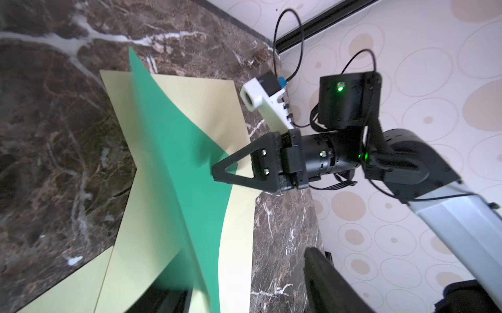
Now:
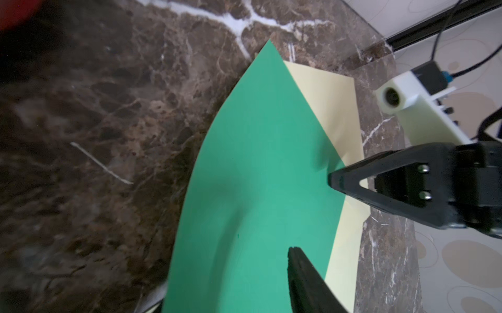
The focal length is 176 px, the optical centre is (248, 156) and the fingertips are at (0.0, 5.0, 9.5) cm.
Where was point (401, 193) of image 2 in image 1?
[260, 172]
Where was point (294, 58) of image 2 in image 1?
[155, 70]
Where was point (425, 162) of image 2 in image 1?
[263, 148]
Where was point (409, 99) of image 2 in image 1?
[255, 100]
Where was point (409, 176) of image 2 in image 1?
[260, 159]
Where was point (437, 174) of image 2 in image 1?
[270, 155]
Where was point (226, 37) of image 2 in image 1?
[54, 58]
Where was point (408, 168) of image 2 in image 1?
[259, 153]
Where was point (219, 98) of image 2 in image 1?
[53, 119]
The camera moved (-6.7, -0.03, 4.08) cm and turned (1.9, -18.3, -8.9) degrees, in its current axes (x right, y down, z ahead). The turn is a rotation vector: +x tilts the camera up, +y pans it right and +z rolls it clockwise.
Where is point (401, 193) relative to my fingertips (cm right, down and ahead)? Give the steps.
Match in image 1: (260, 172)
Lens distortion: small
Corrected for the turn = (260, 172) rotated by (-1.9, 18.3, 8.9) degrees = (316, 186)
Shift in x = 316 − 401 = -85 px
Pixels from centre = 316 − 248 = 68 px
Depth = (focal length × move right − pixels from centre × move ahead) ÷ shift = (176 × (-6.7) − 68 × 4.08) ÷ (-85) = (-1179.2 − 277.44) ÷ (-85) = -1456.64 ÷ (-85) = 17.1 cm
Right of the camera = (x − centre x) × depth ÷ focal length = (401 − 248) × 17.1 ÷ 176 = 14.9 cm
Down from the camera = (y − centre y) × depth ÷ focal length = (193 − 156) × 17.1 ÷ 176 = 3.6 cm
Offset = (right, down, depth) − fingertips = (14.9, 3.6, 17.1) − (0.0, 5.0, 9.5) = (14.9, -1.4, 7.6) cm
Between the fingers? no
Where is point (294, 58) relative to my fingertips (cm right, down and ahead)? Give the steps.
Match in image 1: (155, 70)
Lens distortion: small
Corrected for the turn = (155, 70) rotated by (-1.9, 18.3, 8.9) degrees = (231, 77)
Shift in x = 231 − 294 = -63 px
Pixels from centre = 231 − 248 = -17 px
Depth = (focal length × move right − pixels from centre × move ahead) ÷ shift = (176 × (-6.7) − (-17) × 4.08) ÷ (-63) = (-1179.2 − (-69.36)) ÷ (-63) = -1109.84 ÷ (-63) = 17.6 cm
Right of the camera ≈ 4.5 cm
Down from the camera ≈ -9.2 cm
Offset = (right, down, depth) − fingertips = (4.5, -9.2, 17.6) − (0.0, 5.0, 9.5) = (4.5, -14.2, 8.1) cm
Between the fingers? no
